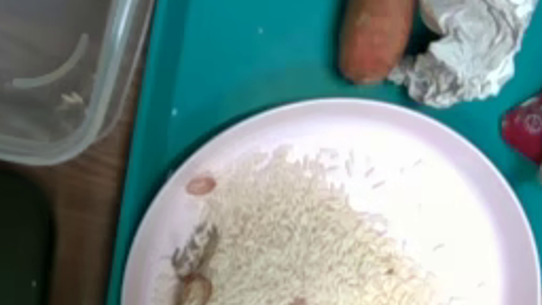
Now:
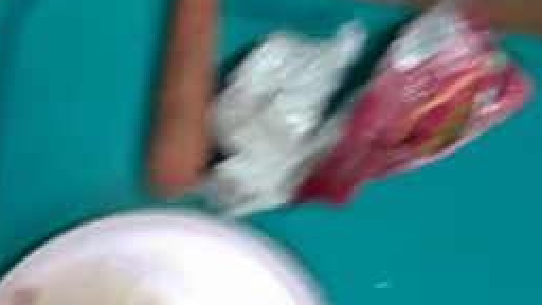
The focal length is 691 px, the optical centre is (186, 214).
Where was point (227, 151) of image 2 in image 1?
[435, 34]
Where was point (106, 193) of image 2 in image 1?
[297, 78]
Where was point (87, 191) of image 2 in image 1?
[274, 76]
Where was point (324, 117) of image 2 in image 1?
out of view
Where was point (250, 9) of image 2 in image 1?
out of view
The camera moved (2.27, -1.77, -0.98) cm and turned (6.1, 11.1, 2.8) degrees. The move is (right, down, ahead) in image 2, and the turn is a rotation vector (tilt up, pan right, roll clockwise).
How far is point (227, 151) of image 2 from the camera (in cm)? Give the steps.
Match in image 1: (435, 34)
Lens distortion: small
Corrected for the turn = (435, 34) rotated by (-6.1, -11.1, -2.8) degrees = (282, 109)
Shift in x = 282 - 227 = 55 px
Pixels from centre = 282 - 186 = 96 px
Depth = (focal length · move right - pixels from centre · move ahead) / shift = (691 · 2.27 - 96 · (-0.98)) / 55 = (1568.57 - (-94.08)) / 55 = 1662.65 / 55 = 30.2 cm
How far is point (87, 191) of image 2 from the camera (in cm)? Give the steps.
Match in image 1: (274, 76)
Lens distortion: small
Corrected for the turn = (274, 76) rotated by (-6.1, -11.1, -2.8) degrees = (134, 151)
Shift in x = 134 - 87 = 47 px
Pixels from centre = 134 - 186 = -52 px
Depth = (focal length · move right - pixels from centre · move ahead) / shift = (691 · 2.27 - (-52) · (-0.98)) / 47 = (1568.57 - 50.96) / 47 = 1517.61 / 47 = 32.3 cm
